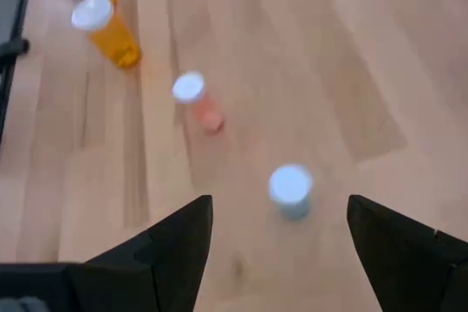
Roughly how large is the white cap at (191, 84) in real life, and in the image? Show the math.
True size ≈ 2.8 cm
Opposite edges: (177, 100), (201, 75)
Size in pixels = √((201 − 177)² + (100 − 75)²) = 35 px
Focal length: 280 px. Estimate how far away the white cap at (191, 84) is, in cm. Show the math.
Distance = focal length × true size ÷ size in pixels = 280 × 2.8 ÷ 35 = 22.4 cm
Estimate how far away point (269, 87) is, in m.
0.286
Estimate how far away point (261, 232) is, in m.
0.231
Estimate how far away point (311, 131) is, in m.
0.257
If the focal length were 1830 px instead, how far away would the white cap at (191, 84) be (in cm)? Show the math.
Distance = focal length × true size ÷ size in pixels = 1830 × 2.8 ÷ 35 = 146.4 cm
